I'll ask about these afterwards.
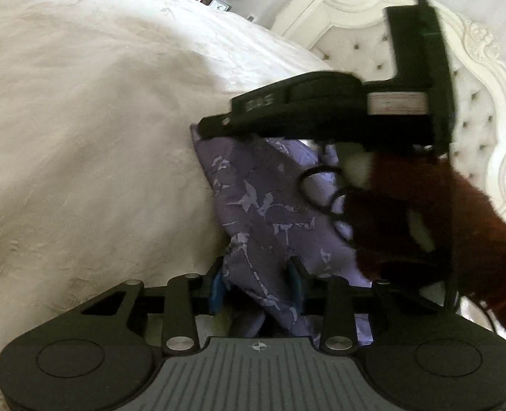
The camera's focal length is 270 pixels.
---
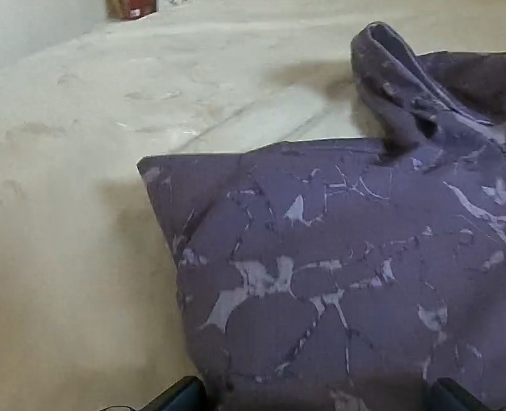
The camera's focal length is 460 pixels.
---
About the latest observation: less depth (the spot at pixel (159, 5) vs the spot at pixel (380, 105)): the spot at pixel (380, 105)
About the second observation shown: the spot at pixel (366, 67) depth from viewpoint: 39 cm
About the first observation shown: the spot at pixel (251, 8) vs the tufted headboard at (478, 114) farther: the spot at pixel (251, 8)
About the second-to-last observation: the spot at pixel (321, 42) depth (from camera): 120 cm
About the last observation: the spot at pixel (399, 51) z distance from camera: 38 cm
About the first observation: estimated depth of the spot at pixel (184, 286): 9 cm
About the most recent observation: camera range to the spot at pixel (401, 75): 37 cm
